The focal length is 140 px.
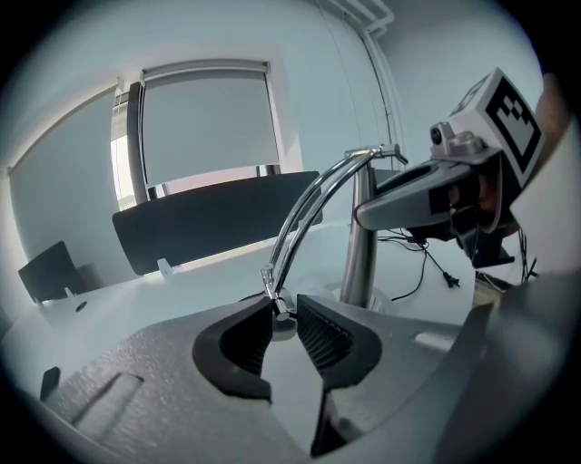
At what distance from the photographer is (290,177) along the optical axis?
0.52m

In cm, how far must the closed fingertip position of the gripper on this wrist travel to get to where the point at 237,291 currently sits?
25.9

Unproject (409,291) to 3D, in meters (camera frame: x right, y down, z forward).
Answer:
(0.264, 0.134, 0.230)

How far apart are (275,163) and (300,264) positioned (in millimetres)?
613

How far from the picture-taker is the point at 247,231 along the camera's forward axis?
49.9 cm

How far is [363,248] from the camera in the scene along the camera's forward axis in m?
0.13

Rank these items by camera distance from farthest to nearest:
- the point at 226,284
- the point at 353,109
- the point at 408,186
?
the point at 353,109 → the point at 226,284 → the point at 408,186

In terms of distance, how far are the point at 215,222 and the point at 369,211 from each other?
459 mm

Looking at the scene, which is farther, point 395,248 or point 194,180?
point 194,180

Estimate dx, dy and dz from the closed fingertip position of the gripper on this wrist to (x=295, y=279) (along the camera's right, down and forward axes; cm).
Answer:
(0.6, 7.2, 22.9)

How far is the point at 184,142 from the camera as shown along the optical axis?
1.626 feet

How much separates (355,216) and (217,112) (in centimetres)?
83.8

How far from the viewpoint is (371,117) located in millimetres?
816

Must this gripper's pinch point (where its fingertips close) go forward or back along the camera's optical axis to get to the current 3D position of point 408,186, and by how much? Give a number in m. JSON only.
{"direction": "back", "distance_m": 0.026}

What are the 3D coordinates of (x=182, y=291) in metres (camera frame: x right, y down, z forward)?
(-0.304, 0.172, 0.310)

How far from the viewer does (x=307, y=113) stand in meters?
0.57

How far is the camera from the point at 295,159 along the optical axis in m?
0.64

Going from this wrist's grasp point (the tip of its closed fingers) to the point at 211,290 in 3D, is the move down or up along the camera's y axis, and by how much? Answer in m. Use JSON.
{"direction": "down", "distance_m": 0.104}

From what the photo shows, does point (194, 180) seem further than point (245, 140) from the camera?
Yes

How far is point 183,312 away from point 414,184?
434mm

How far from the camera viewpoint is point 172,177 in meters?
0.51

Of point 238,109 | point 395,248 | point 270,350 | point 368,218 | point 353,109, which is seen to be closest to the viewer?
point 368,218

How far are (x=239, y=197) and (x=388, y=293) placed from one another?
1.670 feet

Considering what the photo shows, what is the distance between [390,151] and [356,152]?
0.130ft

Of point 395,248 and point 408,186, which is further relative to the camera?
point 395,248

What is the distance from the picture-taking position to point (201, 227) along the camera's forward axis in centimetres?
41.7

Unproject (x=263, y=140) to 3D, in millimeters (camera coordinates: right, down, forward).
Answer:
(-147, -510, 680)
